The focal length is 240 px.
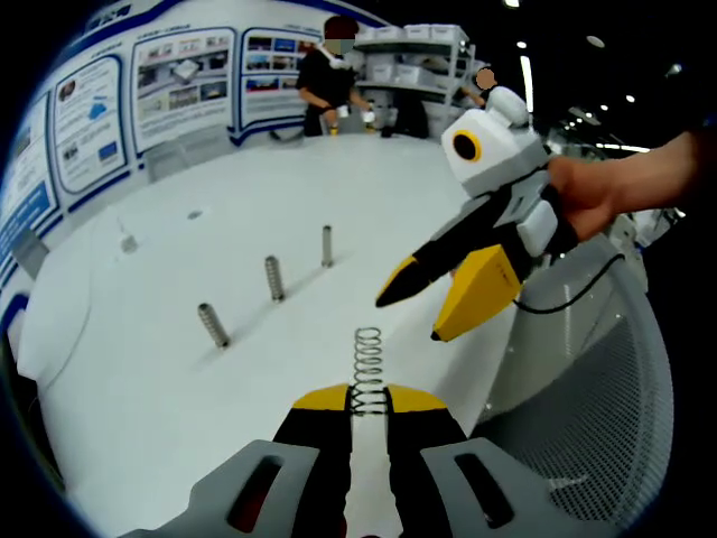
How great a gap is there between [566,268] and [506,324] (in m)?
0.139

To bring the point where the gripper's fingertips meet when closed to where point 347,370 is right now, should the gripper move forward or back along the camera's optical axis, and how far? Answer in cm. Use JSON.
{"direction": "forward", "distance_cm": 9.2}

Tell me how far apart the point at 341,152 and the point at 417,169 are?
1.063ft

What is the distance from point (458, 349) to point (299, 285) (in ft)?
0.655

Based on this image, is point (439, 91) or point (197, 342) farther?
point (439, 91)

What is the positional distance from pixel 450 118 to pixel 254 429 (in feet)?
8.514

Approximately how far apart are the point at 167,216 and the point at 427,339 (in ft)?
1.939

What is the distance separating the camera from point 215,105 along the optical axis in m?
1.368

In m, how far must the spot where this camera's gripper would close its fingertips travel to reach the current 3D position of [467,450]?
0.072

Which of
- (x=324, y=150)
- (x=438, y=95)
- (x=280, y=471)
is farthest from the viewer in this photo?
(x=438, y=95)

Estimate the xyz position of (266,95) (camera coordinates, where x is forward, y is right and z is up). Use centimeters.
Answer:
(167.2, -92.7, 171.5)

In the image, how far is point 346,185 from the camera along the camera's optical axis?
22.15 inches

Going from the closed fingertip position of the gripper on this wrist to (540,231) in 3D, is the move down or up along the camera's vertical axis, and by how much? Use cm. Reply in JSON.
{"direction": "up", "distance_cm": 8.1}

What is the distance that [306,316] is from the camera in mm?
250

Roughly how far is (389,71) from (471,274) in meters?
2.801

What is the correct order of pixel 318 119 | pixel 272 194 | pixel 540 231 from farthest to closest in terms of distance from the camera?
pixel 318 119, pixel 272 194, pixel 540 231

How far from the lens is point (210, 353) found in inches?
7.80

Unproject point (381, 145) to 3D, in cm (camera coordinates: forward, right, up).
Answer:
(108.6, 9.7, 65.9)

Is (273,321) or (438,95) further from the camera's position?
(438,95)

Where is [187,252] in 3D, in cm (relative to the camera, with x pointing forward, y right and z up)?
(31.6, -29.0, 3.6)

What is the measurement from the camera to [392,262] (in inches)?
13.20

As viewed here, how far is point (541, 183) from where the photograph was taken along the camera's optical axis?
4.45 inches

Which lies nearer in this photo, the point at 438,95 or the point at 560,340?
the point at 560,340

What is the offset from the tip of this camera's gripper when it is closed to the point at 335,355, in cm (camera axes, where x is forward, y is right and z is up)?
(10.2, -2.9, -2.0)

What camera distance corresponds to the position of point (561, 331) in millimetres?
226

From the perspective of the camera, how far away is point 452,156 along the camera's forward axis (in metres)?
0.164

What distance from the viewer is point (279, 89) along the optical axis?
5.656 ft
